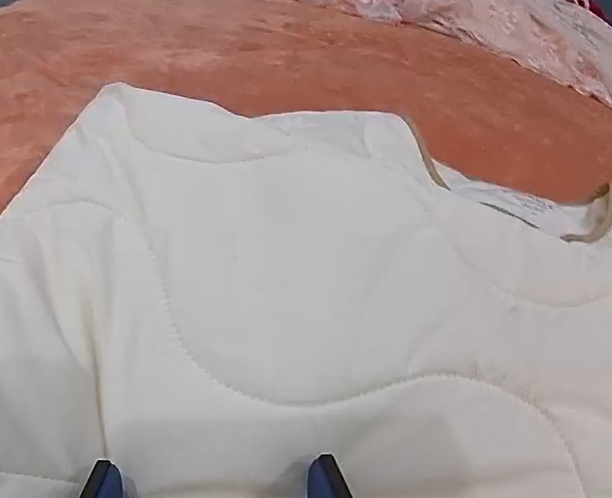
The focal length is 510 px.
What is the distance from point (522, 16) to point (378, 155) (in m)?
1.076

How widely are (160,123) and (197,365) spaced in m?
0.118

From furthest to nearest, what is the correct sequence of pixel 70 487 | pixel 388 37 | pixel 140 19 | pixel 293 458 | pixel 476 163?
pixel 388 37 > pixel 140 19 > pixel 476 163 > pixel 293 458 > pixel 70 487

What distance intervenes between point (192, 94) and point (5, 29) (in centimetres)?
35.8

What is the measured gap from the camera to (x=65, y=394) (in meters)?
0.117

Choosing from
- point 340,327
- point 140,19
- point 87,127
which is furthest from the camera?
point 140,19

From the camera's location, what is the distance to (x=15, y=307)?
12.6 cm

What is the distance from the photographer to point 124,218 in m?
0.166

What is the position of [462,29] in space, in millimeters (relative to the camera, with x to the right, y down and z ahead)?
(365, -500, 1035)

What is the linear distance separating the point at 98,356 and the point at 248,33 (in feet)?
1.920

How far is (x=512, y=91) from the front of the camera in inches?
28.45

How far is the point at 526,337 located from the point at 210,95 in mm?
310

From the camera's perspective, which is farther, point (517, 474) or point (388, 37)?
point (388, 37)

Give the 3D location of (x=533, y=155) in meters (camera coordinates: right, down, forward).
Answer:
(0.231, -0.101, 0.471)

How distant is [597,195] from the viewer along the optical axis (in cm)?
35.4

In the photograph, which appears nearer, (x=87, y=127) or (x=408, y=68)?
(x=87, y=127)

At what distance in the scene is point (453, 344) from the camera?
15.6 centimetres

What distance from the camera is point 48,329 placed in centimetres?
12.7

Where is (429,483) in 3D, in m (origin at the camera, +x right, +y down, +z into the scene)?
(0.035, 0.060, 0.122)

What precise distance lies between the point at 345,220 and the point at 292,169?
3.1cm

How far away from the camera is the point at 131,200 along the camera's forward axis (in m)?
0.173

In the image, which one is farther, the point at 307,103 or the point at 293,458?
the point at 307,103

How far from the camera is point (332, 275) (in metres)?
0.163
